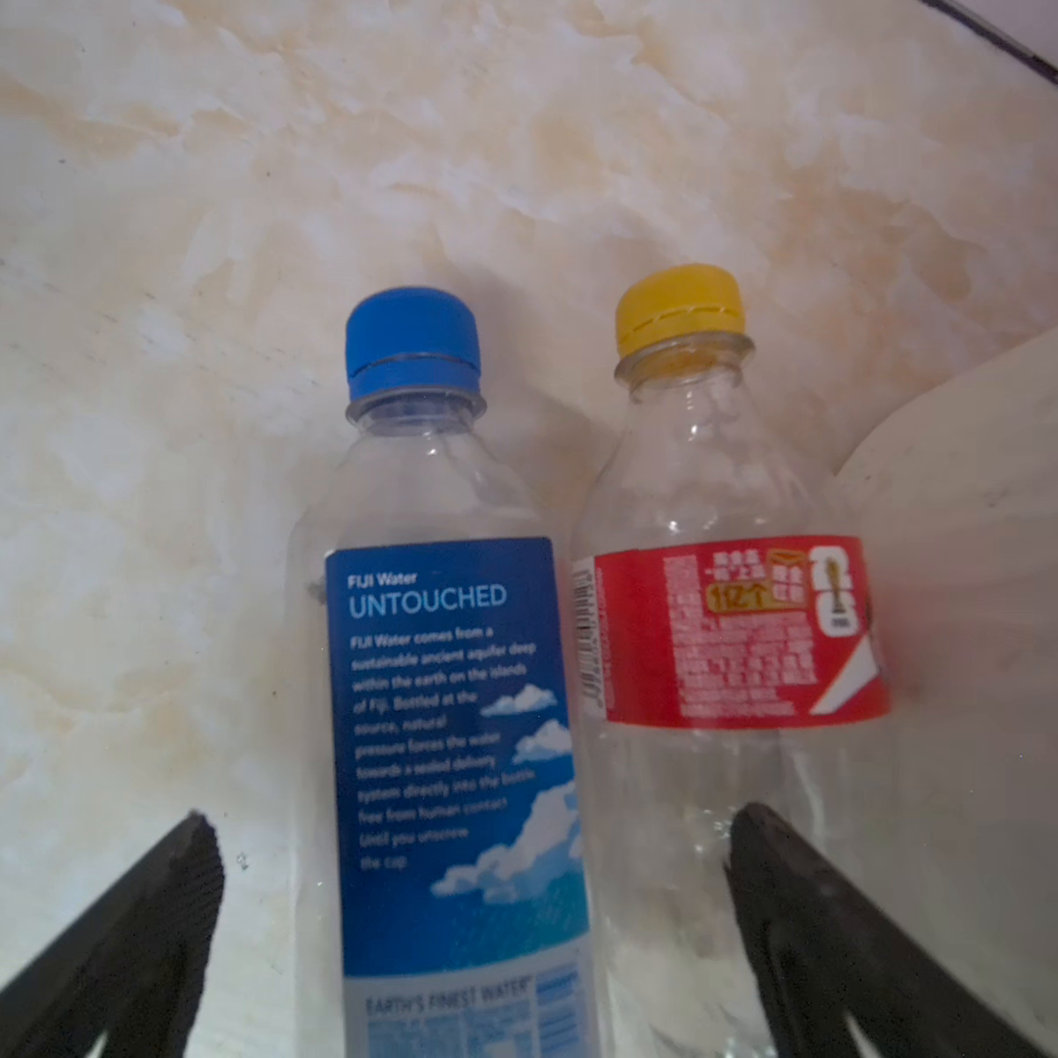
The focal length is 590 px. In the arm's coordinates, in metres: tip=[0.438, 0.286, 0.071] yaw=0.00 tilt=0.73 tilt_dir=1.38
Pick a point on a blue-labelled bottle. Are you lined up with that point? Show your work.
Blue-labelled bottle: pixel (441, 916)
Where the gripper would land if it went straight down: (466, 840)
Offset right in the image ≈ -0.004 m
Offset up in the image ≈ -0.011 m
Image right, in the arm's axes = (cos(yaw), sin(yaw)) = (cos(0.00), sin(0.00)) = (1.000, 0.000)
Image up, in the arm's axes = (-sin(yaw), cos(yaw)) = (0.000, 1.000)
Move = offset right × image right + offset up × image up = -0.004 × (1.000, 0.000) + (-0.011) × (0.000, 1.000) = (-0.004, -0.011) m
Goal = tip + move = (0.438, 0.286) + (-0.004, -0.011) = (0.434, 0.275) m
Distance to move = √((-0.004)² + (-0.011)²) = 0.012 m
Lined up (within 0.02 m)? 0.012 < 0.02, so yes
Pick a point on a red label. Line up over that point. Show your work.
Red label: pixel (723, 633)
Where the gripper would land if it went straight down: (466, 840)
Offset right in the image ≈ 0.047 m
Offset up in the image ≈ 0.030 m
Image right, in the arm's axes = (cos(yaw), sin(yaw)) = (cos(0.00), sin(0.00)) = (1.000, 0.000)
Image up, in the arm's axes = (-sin(yaw), cos(yaw)) = (0.000, 1.000)
Move = offset right × image right + offset up × image up = 0.047 × (1.000, 0.000) + 0.030 × (0.000, 1.000) = (0.047, 0.030) m
Goal = tip + move = (0.438, 0.286) + (0.047, 0.030) = (0.485, 0.316) m
Distance to move = √(0.047² + 0.030²) = 0.056 m
Lined up to begin with (within 0.02 m)? 0.056 ≥ 0.02, so no
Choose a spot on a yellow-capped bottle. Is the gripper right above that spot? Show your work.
Yellow-capped bottle: pixel (735, 699)
Where the gripper would land if it went straight down: (466, 840)
Offset right in the image ≈ 0.048 m
Offset up in the image ≈ 0.019 m
Image right, in the arm's axes = (cos(yaw), sin(yaw)) = (cos(0.00), sin(0.00)) = (1.000, 0.000)
Image up, in the arm's axes = (-sin(yaw), cos(yaw)) = (0.000, 1.000)
Move = offset right × image right + offset up × image up = 0.048 × (1.000, 0.000) + 0.019 × (0.000, 1.000) = (0.048, 0.019) m
Goal = tip + move = (0.438, 0.286) + (0.048, 0.019) = (0.486, 0.305) m
Distance to move = √(0.048² + 0.019²) = 0.052 m
Lined up (within 0.02 m)? 0.052 ≥ 0.02, so no
